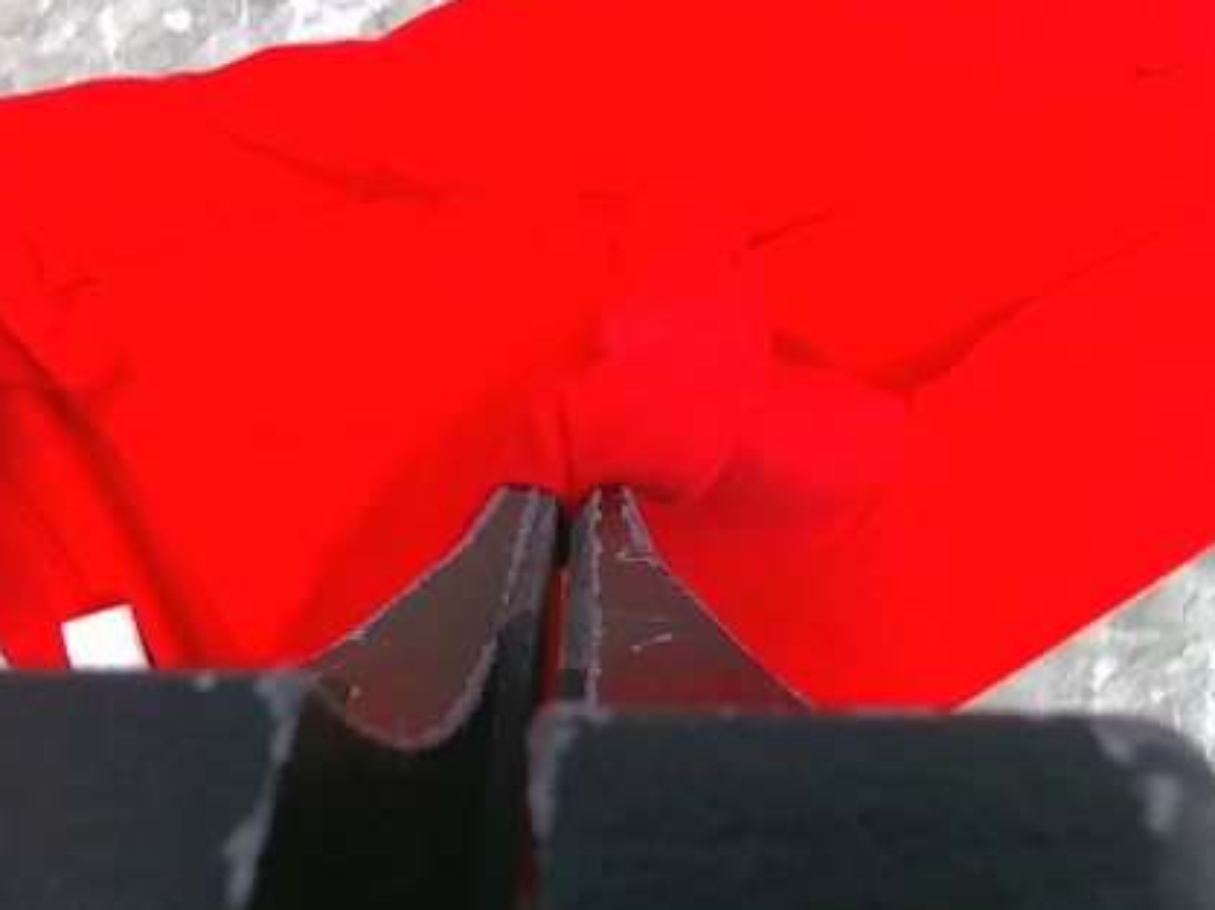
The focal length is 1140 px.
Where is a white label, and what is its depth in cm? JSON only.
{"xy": [97, 641], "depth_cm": 28.4}
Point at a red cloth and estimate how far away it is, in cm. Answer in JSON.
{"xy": [963, 210], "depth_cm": 37.0}
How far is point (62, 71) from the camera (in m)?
0.316
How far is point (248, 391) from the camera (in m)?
0.304
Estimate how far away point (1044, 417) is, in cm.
36.8
